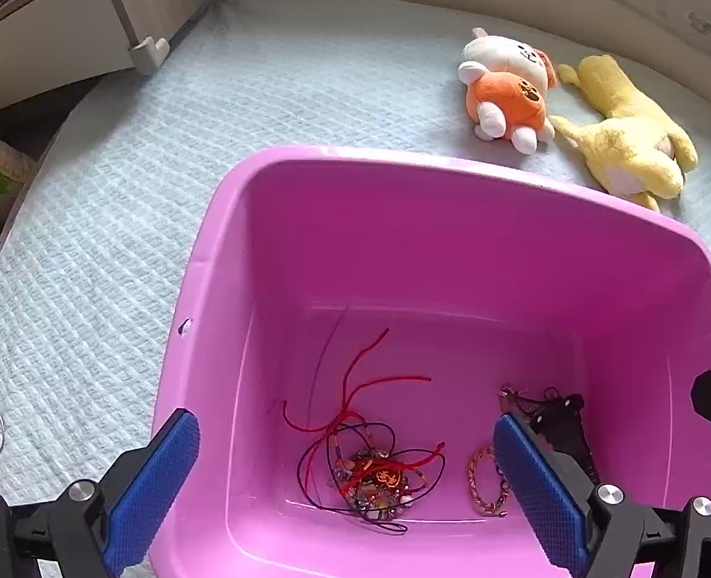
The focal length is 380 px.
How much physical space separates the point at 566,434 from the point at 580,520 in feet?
1.006

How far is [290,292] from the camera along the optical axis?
311 millimetres

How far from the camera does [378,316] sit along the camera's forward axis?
1.186 ft

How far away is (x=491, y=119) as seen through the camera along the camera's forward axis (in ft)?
1.320

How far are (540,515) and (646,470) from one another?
26.5 cm

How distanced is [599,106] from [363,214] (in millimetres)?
553

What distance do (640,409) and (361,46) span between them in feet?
2.057

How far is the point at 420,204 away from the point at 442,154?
255 mm

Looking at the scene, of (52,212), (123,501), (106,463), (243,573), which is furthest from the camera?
(52,212)

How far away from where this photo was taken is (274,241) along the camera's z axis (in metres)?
0.242

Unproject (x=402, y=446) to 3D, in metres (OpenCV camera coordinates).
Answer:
(0.042, 0.140, 0.318)

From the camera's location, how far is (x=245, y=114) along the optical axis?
465 millimetres

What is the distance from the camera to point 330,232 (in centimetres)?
25.7

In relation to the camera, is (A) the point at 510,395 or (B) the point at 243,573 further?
(A) the point at 510,395

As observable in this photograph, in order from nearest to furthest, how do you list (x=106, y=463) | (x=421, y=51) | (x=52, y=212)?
(x=106, y=463) → (x=52, y=212) → (x=421, y=51)

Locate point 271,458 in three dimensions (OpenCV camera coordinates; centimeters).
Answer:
(-7.0, 14.1, 29.0)

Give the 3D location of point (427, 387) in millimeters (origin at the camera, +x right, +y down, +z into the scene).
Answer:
(67, 90, 338)

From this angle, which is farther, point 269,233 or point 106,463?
point 106,463

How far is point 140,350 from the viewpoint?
0.341 metres

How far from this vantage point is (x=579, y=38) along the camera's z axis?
617 millimetres

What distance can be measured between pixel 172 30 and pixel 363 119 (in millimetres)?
353

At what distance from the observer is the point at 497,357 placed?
13.77 inches

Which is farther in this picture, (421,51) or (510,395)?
(421,51)
